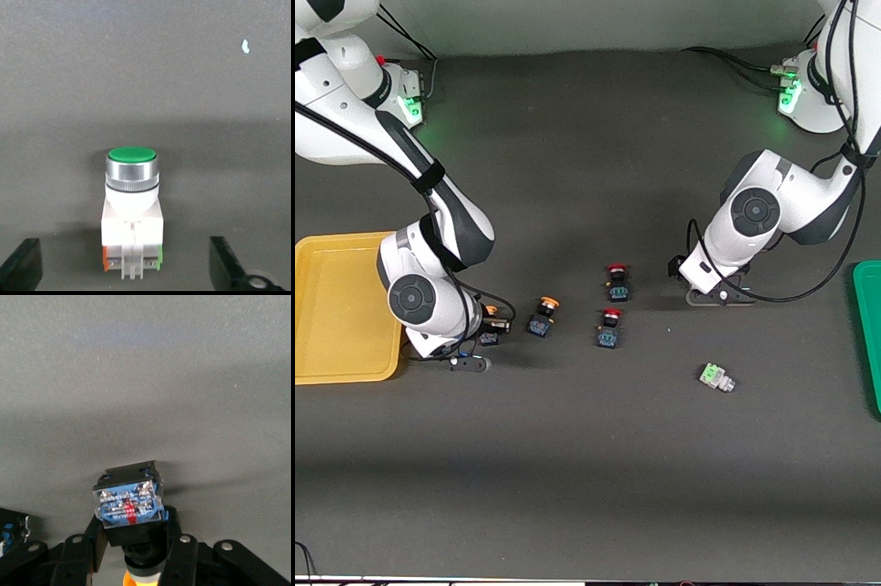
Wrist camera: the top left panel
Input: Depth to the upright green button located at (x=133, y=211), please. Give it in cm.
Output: 14.4 centimeters.
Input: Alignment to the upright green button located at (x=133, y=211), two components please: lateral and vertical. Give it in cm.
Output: Right: 0.5 centimeters / up: 3.2 centimeters.
